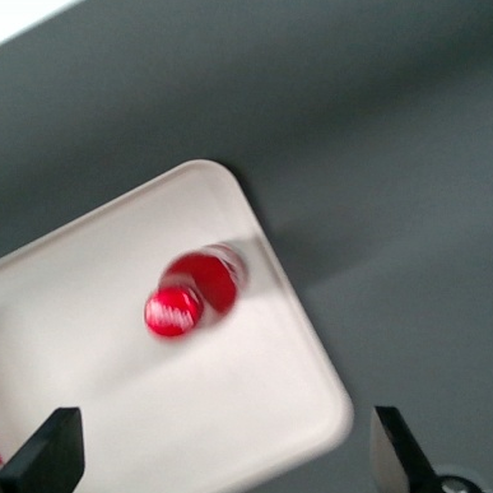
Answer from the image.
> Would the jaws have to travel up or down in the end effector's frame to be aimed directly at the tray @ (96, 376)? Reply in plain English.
Go down.
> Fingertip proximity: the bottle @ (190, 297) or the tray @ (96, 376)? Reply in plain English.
closer: the bottle
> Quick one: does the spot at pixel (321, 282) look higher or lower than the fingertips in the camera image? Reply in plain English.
The spot at pixel (321, 282) is higher in the camera image.
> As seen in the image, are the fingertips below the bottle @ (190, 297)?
Yes.
